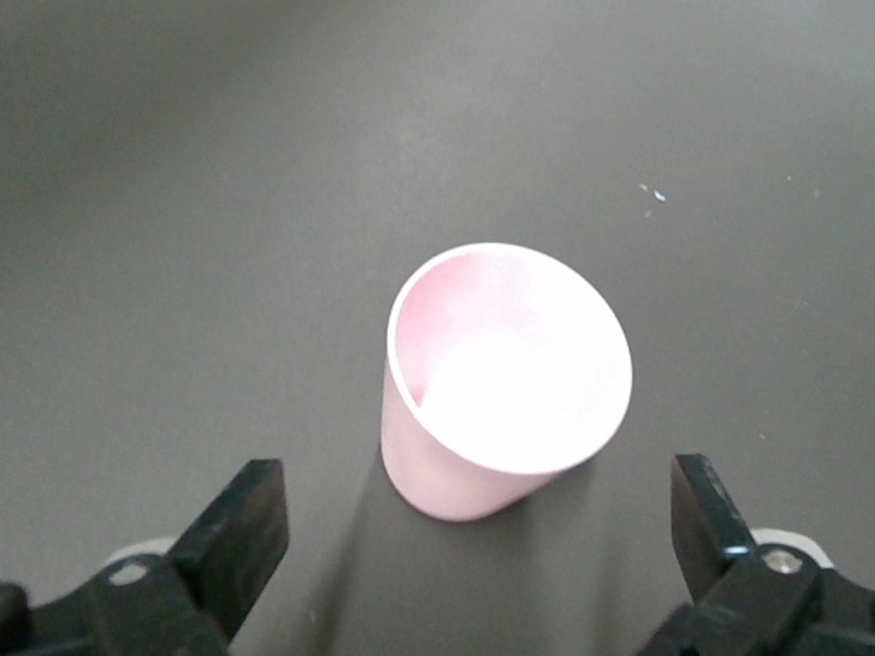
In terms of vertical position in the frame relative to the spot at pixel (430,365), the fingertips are further down.
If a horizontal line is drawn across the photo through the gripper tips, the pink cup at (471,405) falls above it.
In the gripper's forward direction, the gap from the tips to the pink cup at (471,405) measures 10.1 cm.
